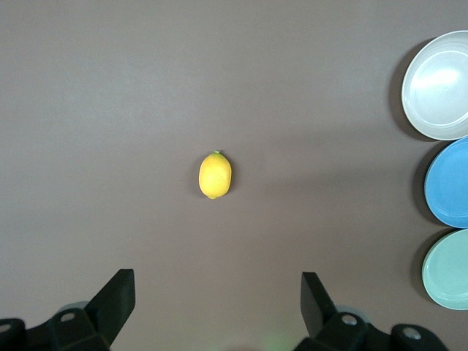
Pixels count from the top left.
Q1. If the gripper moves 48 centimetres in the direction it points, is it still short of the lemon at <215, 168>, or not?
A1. nope

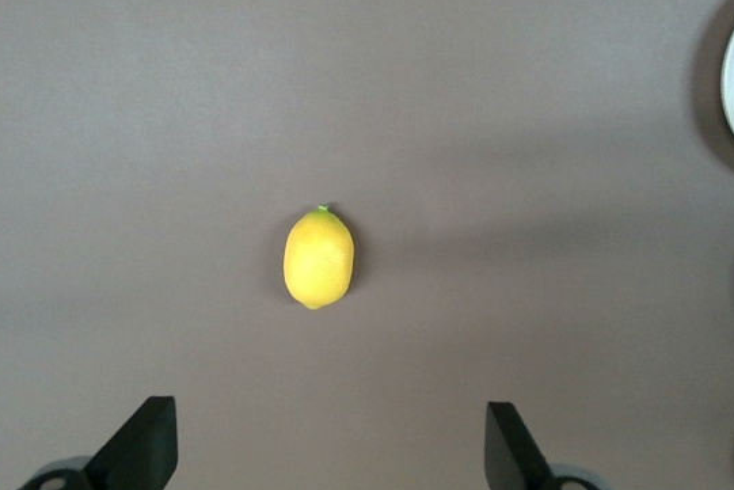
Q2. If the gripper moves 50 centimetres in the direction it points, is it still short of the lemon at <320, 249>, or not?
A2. nope

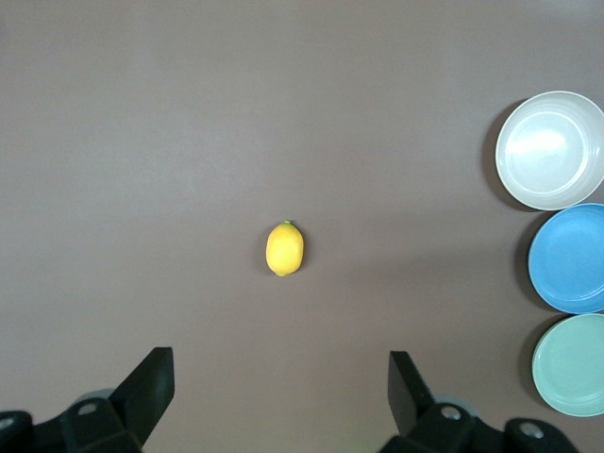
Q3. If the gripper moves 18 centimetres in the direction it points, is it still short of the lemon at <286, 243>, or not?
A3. yep

